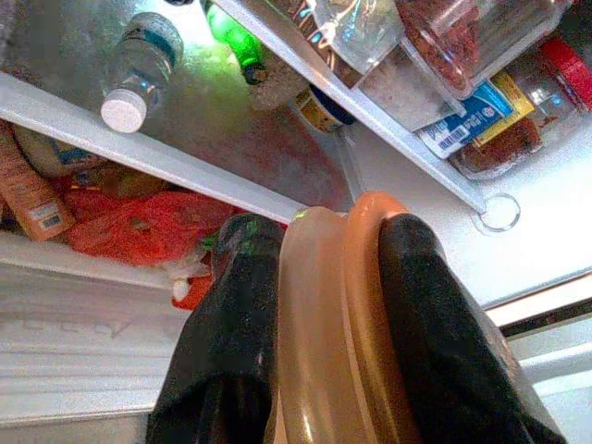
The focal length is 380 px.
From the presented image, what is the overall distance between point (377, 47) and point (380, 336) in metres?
0.199

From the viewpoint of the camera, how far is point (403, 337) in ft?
0.210

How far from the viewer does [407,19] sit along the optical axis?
25.3 centimetres

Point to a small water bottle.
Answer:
(139,64)

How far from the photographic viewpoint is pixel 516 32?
0.256 meters

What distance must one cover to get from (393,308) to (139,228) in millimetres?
416

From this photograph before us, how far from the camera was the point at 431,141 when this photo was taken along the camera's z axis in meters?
0.356

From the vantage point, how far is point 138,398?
61.6 centimetres

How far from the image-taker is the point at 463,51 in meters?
0.256

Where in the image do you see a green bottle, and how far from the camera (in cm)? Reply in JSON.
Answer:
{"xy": [236, 42], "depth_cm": 48.2}

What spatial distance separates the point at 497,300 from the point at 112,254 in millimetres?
460

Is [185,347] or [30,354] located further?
[30,354]

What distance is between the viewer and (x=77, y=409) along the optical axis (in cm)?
54.9

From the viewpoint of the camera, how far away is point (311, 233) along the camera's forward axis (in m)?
0.093

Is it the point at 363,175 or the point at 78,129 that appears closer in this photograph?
the point at 78,129

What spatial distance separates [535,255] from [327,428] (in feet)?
1.468

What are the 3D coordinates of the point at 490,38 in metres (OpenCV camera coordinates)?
(0.131, -0.124, 0.254)

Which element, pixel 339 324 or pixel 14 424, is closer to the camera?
pixel 339 324

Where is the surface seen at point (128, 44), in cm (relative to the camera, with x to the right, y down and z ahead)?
(-13.8, -14.0, 30.0)
